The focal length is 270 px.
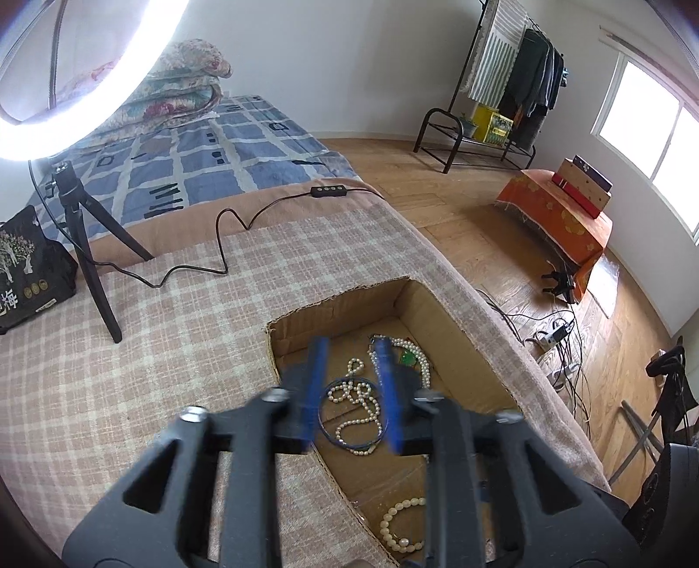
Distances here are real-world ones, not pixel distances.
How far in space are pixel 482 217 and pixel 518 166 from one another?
189.4cm

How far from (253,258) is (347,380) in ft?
0.664

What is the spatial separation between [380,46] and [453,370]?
1807mm

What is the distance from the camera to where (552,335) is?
0.767 metres

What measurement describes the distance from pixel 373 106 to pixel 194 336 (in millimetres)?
1836

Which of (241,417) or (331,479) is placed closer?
(241,417)

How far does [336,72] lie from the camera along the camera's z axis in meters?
1.268

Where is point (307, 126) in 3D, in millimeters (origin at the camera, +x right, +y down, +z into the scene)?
(-263, -924, 1481)

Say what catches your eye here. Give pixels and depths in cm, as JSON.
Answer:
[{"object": "shared cardboard box", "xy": [437, 308], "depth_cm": 27.0}]

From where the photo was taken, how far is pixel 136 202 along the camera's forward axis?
40.0 cm

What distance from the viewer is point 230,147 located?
24.02 inches

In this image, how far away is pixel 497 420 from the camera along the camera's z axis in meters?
0.066

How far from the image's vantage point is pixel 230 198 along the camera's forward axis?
0.423 meters

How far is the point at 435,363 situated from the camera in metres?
0.279

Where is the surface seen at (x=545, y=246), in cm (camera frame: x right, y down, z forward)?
(116.5, -17.0, 129.1)

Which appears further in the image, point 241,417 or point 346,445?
point 346,445

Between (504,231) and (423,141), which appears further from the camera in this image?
(423,141)

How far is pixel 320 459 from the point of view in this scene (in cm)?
15.2
